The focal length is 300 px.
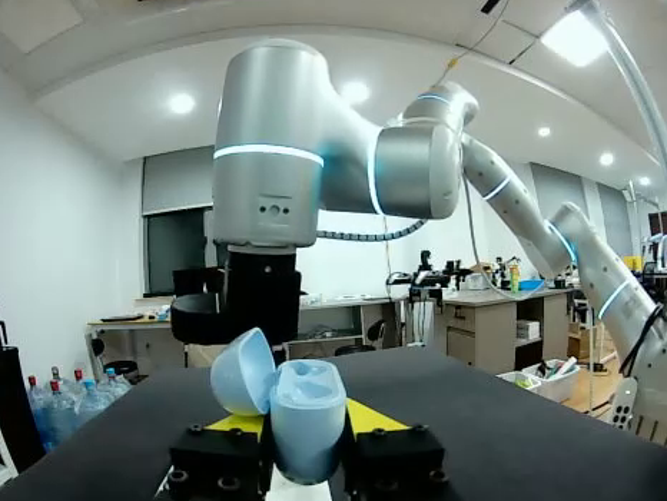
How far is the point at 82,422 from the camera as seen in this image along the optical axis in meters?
0.948

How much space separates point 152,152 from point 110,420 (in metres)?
3.184

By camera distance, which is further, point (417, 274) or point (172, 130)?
point (172, 130)

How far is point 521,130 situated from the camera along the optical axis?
2.710 metres

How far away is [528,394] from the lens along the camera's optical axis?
0.338 meters

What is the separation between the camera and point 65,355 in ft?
4.908

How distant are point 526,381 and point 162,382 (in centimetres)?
179.6

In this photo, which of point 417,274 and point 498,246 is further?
point 498,246

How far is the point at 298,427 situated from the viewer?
0.083 m

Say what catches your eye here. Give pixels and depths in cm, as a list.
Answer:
- earbud case (305,424): 8.3 cm

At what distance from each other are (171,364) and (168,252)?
3.849ft

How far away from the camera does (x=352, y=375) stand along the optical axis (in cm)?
53.9

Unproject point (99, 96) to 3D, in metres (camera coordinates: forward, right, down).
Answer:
(1.544, -1.697, -1.254)

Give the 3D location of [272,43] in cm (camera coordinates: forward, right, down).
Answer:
(21.9, -4.8, -18.7)

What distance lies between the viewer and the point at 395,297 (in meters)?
2.481

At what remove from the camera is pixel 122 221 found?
106.04 inches

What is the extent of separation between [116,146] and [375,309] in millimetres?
3026

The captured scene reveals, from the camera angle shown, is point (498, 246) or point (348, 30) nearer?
point (348, 30)
